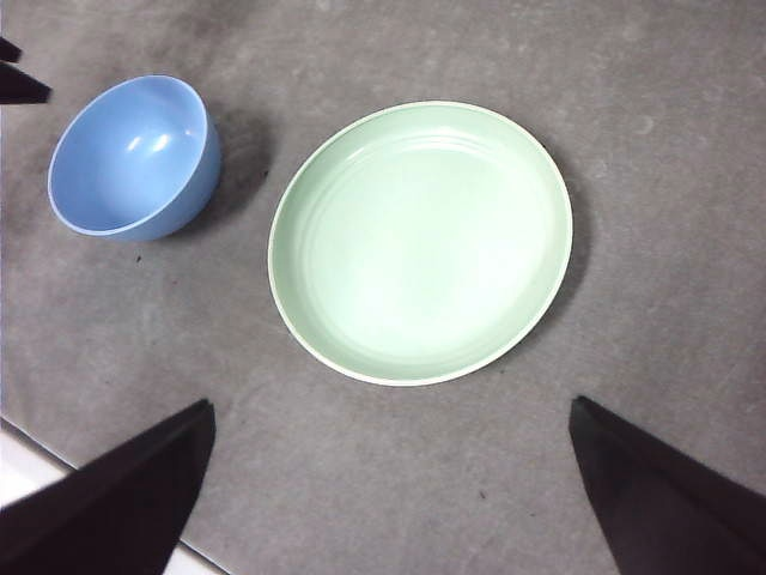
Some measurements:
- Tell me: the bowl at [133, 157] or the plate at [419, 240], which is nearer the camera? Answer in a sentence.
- The nearer to the camera, of the bowl at [133, 157] and the plate at [419, 240], is the plate.
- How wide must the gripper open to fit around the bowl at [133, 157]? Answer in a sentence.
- Edge to edge, the bowl at [133, 157] spans 13.2cm.
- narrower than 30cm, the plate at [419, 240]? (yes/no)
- Yes.
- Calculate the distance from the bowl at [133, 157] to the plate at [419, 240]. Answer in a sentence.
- The bowl at [133, 157] and the plate at [419, 240] sit about 26.0cm from each other.
